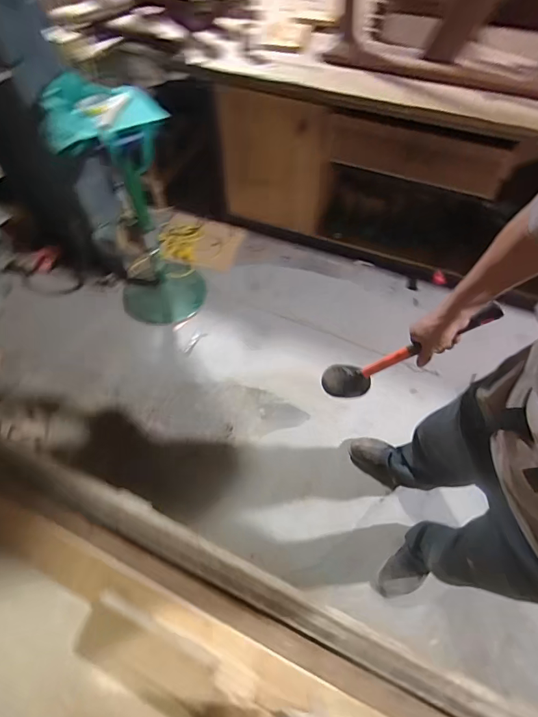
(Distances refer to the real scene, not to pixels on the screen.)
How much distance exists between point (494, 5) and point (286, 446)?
176.4cm

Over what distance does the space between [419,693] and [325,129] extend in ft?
5.72

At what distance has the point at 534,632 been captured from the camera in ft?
3.73

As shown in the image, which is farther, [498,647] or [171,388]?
[171,388]

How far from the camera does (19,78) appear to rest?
4.270ft

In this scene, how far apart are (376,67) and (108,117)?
959 millimetres

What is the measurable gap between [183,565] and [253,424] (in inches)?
26.38

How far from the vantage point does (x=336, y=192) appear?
1.83 meters

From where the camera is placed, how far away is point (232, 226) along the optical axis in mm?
2213

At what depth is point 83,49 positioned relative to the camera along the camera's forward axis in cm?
148.5

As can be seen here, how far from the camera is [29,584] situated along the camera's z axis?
2.639 ft

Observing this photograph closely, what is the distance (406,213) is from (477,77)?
0.56 metres

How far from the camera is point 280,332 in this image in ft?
5.85

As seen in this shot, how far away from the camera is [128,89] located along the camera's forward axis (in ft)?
4.39

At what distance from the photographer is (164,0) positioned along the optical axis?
4.848 feet

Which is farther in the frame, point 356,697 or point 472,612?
point 472,612

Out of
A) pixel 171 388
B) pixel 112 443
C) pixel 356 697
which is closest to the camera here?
pixel 356 697

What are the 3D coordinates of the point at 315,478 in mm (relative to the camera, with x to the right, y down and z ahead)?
(167, 430, 1372)

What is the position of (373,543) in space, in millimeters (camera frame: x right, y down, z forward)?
(343, 610, 1257)

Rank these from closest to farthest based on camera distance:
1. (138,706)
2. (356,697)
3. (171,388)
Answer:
1. (138,706)
2. (356,697)
3. (171,388)

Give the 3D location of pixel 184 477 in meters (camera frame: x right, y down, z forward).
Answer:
(-0.297, 0.415, 1.337)

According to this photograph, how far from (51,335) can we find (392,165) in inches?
63.85

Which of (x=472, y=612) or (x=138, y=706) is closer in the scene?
(x=138, y=706)
